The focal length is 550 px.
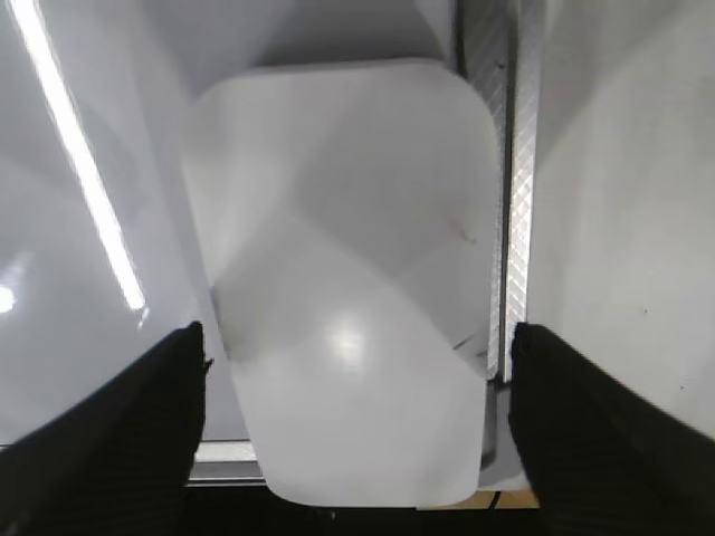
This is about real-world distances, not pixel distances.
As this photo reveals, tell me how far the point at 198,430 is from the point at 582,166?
0.365ft

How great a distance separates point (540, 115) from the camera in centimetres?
13.3

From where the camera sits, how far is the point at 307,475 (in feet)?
0.52

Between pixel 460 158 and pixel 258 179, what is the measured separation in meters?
0.04

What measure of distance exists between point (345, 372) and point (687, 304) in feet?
0.35

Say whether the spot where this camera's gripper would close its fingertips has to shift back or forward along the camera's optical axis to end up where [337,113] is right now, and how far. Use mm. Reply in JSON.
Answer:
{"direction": "back", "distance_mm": 21}

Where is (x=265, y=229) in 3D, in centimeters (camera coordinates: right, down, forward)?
(-1.9, -0.4, 11.2)

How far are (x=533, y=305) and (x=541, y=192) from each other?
40 mm

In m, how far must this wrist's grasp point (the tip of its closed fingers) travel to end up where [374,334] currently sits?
0.008

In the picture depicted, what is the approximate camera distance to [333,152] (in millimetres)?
104

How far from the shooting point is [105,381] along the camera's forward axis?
18.4cm

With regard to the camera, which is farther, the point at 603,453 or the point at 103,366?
the point at 103,366

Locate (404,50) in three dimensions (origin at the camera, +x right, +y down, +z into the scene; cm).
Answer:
(1.0, -4.2, 11.8)

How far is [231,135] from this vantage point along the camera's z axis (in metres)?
0.10

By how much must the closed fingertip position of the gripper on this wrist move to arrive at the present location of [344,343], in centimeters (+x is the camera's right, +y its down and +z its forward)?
(-0.2, -0.4, 0.3)

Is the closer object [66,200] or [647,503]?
[647,503]

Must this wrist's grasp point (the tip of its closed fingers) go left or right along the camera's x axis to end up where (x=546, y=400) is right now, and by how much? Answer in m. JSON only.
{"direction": "right", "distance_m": 0.035}

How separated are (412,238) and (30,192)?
0.343ft

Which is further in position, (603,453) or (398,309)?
(398,309)

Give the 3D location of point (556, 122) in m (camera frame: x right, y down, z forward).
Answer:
(0.048, -0.031, 0.135)

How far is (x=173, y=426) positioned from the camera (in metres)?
0.10

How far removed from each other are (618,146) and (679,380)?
3.52 inches

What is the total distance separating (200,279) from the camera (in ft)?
0.52

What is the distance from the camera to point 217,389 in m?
0.18

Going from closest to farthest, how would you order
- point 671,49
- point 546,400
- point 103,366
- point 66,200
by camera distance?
1. point 546,400
2. point 671,49
3. point 66,200
4. point 103,366

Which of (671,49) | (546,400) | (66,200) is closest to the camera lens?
(546,400)

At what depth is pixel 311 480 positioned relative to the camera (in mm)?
159
